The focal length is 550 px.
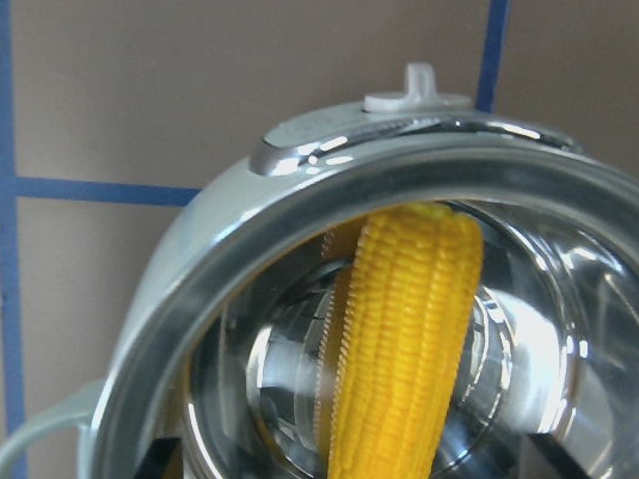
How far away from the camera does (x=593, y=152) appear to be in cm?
30.8

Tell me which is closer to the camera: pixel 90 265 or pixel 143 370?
pixel 143 370

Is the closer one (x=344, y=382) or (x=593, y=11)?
(x=344, y=382)

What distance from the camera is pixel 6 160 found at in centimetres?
26.6

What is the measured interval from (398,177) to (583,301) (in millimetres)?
129

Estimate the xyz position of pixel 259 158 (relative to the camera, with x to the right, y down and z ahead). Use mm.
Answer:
(-20, -28, 189)

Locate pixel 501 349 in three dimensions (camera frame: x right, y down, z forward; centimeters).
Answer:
(9.0, 5.5, 27.7)

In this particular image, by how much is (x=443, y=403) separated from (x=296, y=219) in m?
0.12

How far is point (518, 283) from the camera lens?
0.26m

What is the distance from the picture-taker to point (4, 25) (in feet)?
0.83

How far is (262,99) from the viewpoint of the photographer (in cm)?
27.7

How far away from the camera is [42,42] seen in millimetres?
257

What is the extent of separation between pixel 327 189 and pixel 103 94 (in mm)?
160

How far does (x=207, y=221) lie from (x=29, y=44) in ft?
0.51

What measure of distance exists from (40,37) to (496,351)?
267mm

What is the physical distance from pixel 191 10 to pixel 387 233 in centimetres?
14.6

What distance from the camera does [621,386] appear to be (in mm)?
242

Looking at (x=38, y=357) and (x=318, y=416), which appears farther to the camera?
(x=38, y=357)

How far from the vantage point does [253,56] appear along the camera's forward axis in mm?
272

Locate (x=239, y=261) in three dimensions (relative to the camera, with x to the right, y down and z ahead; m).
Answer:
(-0.023, 0.006, 0.161)

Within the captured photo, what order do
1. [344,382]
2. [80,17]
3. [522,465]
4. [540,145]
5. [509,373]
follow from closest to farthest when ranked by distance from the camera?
[522,465], [540,145], [344,382], [80,17], [509,373]

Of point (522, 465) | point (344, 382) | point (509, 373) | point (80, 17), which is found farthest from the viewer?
point (509, 373)

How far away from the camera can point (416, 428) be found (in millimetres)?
225
